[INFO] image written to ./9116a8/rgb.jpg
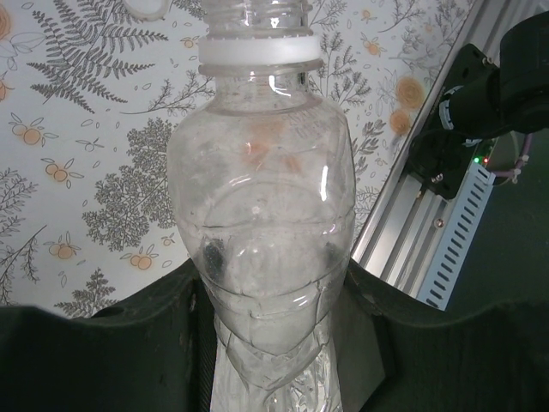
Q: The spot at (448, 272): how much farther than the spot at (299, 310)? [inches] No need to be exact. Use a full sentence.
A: Subtracting the depth of the spot at (299, 310) from that of the spot at (448, 272) gives 11 in.
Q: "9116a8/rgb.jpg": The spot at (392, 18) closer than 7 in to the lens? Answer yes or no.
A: No.
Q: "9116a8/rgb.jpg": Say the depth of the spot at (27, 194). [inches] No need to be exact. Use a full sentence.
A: The distance between the lens and the spot at (27, 194) is 10 in.
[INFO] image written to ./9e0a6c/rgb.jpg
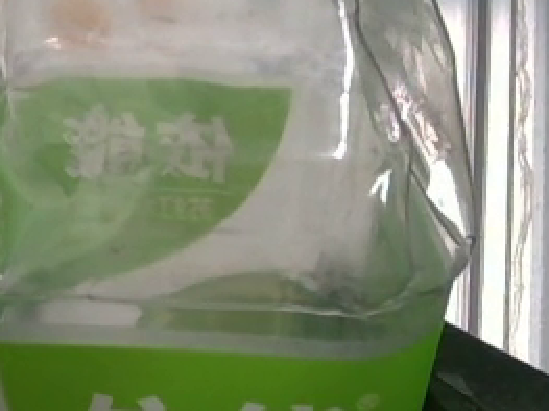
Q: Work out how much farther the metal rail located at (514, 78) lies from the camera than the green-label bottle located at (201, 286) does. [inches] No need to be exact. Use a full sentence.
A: The offset in depth of the metal rail located at (514, 78) relative to the green-label bottle located at (201, 286) is 12 in.
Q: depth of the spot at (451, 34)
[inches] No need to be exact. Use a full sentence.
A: The spot at (451, 34) has a depth from the camera of 15 in.
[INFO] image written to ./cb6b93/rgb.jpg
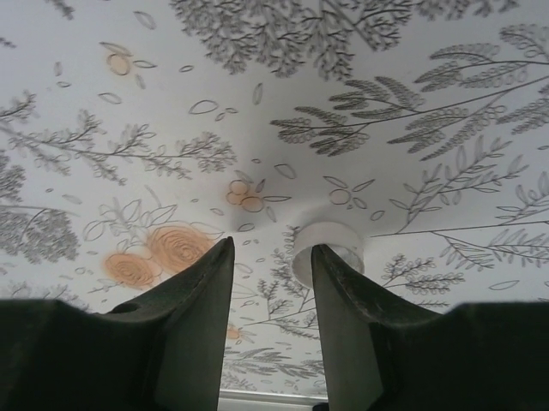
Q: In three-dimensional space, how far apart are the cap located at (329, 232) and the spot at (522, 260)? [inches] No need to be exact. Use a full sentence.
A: As the crow flies, the cap located at (329, 232) to the spot at (522, 260) is 3 in.
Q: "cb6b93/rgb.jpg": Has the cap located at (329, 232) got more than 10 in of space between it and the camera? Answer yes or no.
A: No.
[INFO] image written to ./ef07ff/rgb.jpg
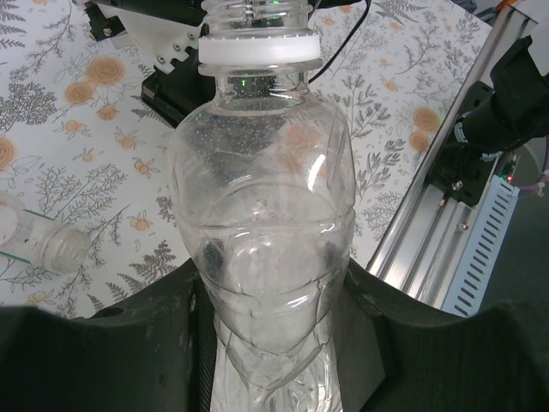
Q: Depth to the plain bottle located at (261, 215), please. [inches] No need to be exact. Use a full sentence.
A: In this image, the depth of the plain bottle located at (261, 215) is roughly 3 in.
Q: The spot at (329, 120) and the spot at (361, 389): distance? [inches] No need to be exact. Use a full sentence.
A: The Euclidean distance from the spot at (329, 120) to the spot at (361, 389) measures 3 in.
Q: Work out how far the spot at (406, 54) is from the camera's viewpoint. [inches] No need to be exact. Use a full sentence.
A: The distance between the camera and the spot at (406, 54) comes out to 19 in.
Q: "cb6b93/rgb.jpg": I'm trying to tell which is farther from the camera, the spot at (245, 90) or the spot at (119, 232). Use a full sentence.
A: Comparing how far the spot at (245, 90) and the spot at (119, 232) are from the camera, the farther is the spot at (119, 232).
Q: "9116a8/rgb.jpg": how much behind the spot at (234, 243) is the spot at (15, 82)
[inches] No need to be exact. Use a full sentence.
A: The range offset of the spot at (15, 82) beyond the spot at (234, 243) is 7 in.
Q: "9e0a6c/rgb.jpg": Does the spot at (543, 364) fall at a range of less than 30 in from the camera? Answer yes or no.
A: Yes.
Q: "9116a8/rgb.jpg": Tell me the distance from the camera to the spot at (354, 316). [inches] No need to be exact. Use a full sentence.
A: The spot at (354, 316) sits 3 in from the camera.
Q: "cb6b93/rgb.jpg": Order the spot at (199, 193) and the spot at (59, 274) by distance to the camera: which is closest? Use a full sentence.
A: The nearer to the camera, of the spot at (199, 193) and the spot at (59, 274), is the spot at (199, 193).
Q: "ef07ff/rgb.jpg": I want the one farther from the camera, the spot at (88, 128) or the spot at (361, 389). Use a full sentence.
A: Out of the spot at (88, 128) and the spot at (361, 389), the one further from the camera is the spot at (88, 128).
